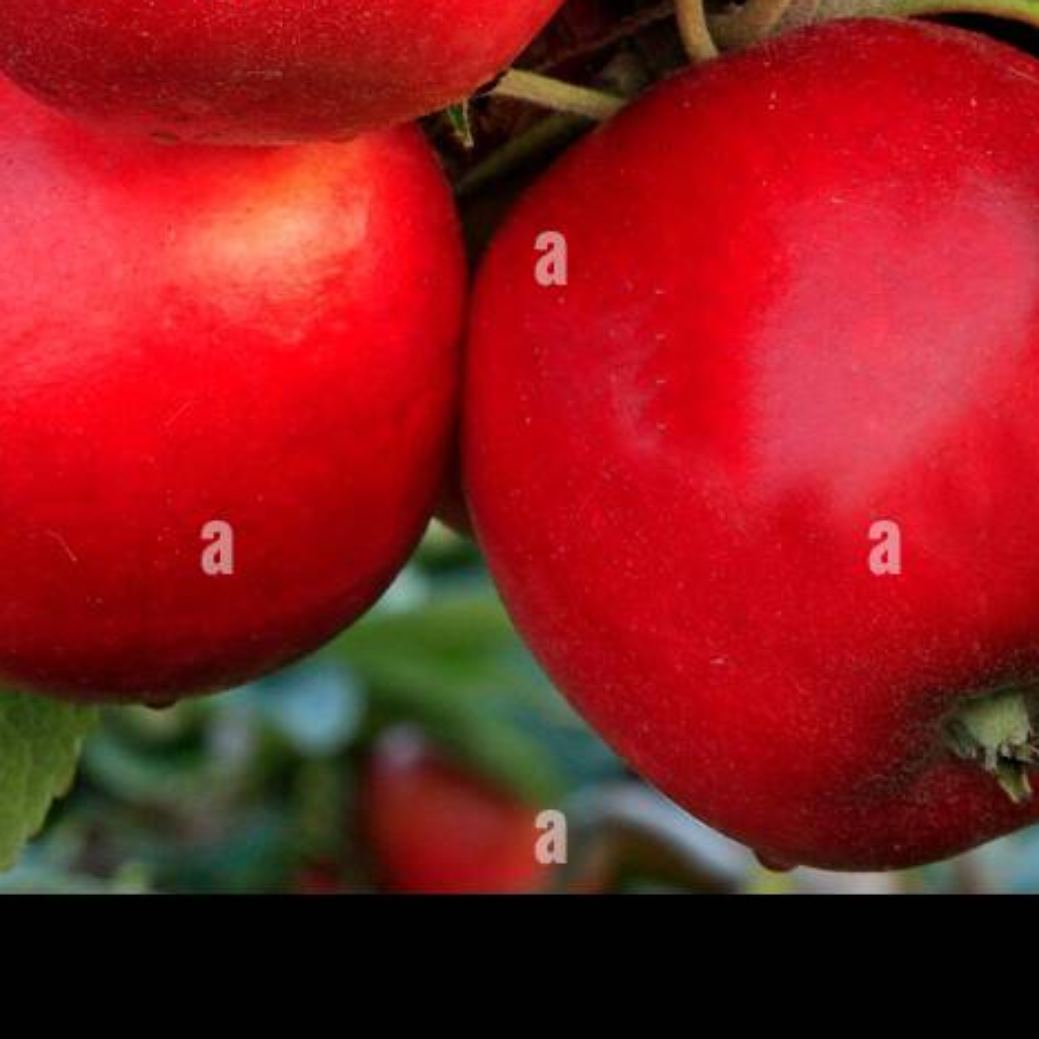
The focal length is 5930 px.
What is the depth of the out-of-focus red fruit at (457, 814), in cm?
115.7
